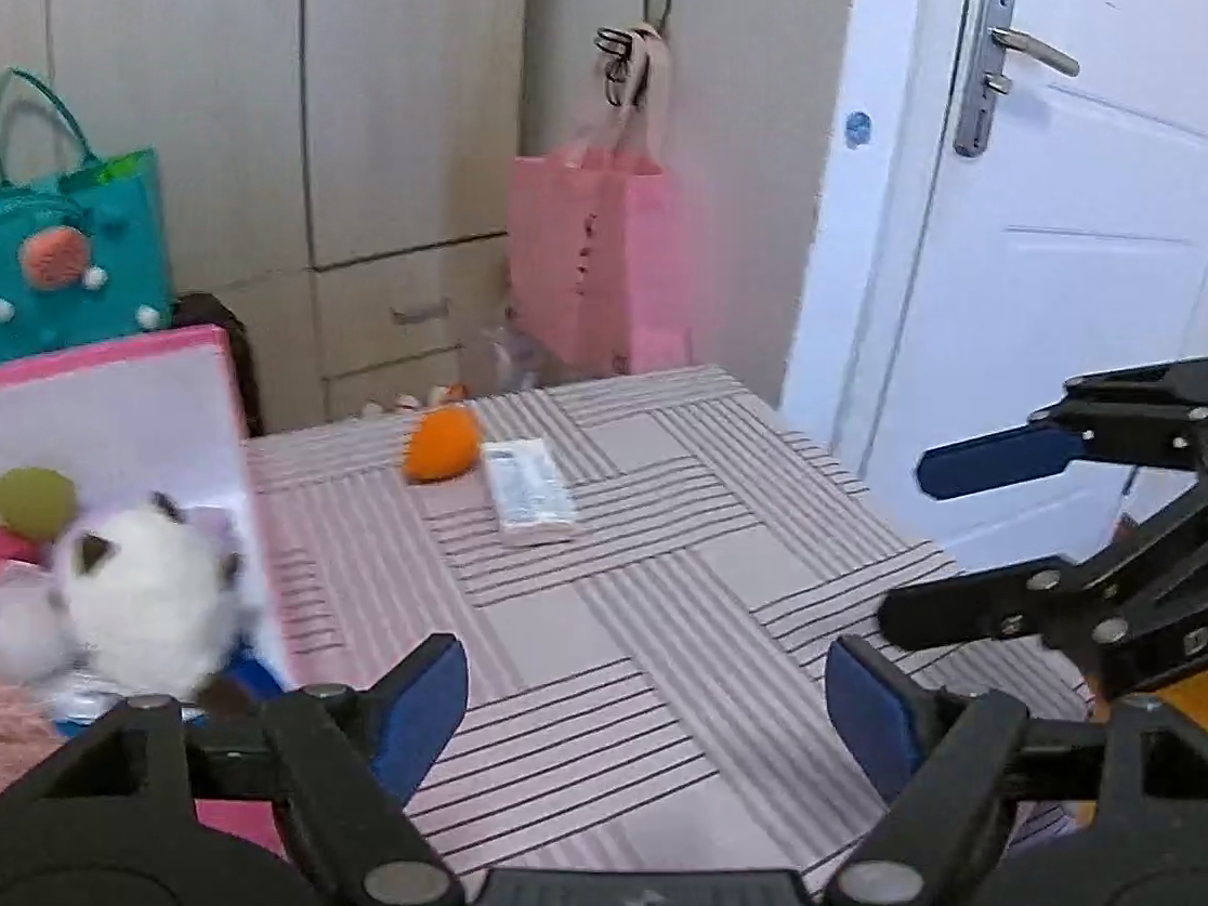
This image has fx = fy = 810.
Seen from the camera, does the white tissue pack @ (x=528, y=494) have to move closer or farther to get over to the pink paper bag @ (x=591, y=259)?
farther
Quick check: is the orange soft toy @ (x=442, y=443) less than 0.071 metres wide? True or false?
true
Moving the pink paper bag @ (x=591, y=259) so it sits at the white plush cat @ (x=142, y=594): farther from the camera, or closer to the camera?
closer
Versus the white plush cat @ (x=142, y=594), is the white door @ (x=1062, y=172) further right or further left in the image?
right
how far and which way, in camera directions (left/right, up/down, forward/back), is the white tissue pack @ (x=528, y=494) from the white door @ (x=1062, y=172)? I need it in m.
0.582 metres to the left, 0.373 metres down, 0.406 metres back
Which direction, right or left, gets the teal bag @ (x=39, y=270) over to the white tissue pack @ (x=528, y=494)?
right
From the camera's view, to reach the pink paper bag @ (x=591, y=259), which way must the white door @ (x=1062, y=172) travel horizontally?
left
To get the white plush cat @ (x=142, y=594) over to the orange soft toy @ (x=442, y=443), would it have to move closer to the camera or farther from the camera?
farther
